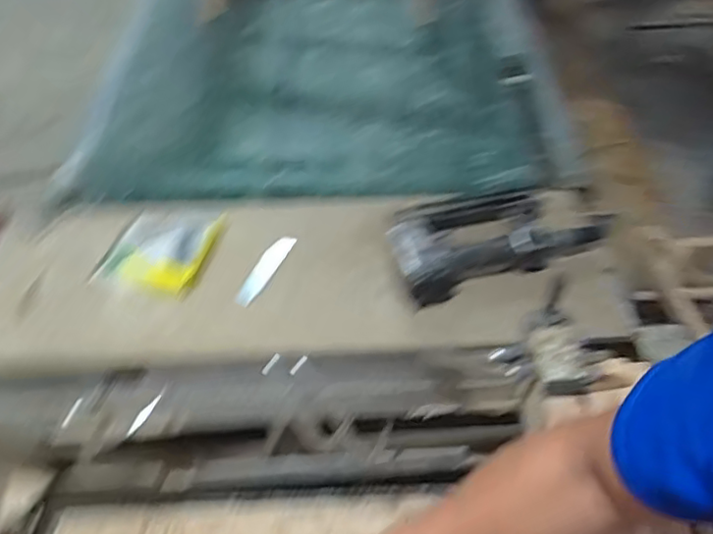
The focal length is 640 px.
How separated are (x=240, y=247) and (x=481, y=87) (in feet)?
2.468

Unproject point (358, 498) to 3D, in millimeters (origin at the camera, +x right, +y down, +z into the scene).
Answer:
(4, 382, 1057)

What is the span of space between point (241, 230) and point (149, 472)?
478mm

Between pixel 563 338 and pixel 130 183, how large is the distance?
0.818 m

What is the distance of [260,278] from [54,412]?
32.1 cm

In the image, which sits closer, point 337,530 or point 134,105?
point 337,530

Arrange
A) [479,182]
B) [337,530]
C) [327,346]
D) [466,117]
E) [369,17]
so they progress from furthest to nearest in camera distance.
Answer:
[369,17] → [466,117] → [479,182] → [337,530] → [327,346]

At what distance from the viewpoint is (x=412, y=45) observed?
1392 millimetres

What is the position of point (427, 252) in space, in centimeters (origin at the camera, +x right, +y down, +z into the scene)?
(8.7, -1.7, 78.6)

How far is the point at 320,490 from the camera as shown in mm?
1065

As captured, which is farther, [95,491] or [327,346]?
[95,491]

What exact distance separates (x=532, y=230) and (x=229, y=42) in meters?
0.864

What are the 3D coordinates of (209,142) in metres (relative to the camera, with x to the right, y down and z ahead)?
(-0.272, -0.230, 1.185)

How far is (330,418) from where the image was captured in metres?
0.857

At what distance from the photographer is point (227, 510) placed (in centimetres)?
105.1

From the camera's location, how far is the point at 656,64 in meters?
2.393

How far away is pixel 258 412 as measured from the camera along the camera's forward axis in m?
0.858

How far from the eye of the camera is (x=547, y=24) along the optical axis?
7.533 feet

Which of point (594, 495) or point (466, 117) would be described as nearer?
point (594, 495)

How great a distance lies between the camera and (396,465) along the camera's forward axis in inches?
41.38

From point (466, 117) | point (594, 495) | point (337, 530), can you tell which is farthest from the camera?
point (466, 117)

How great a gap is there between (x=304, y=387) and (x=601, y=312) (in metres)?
0.390

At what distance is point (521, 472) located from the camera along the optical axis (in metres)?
0.467
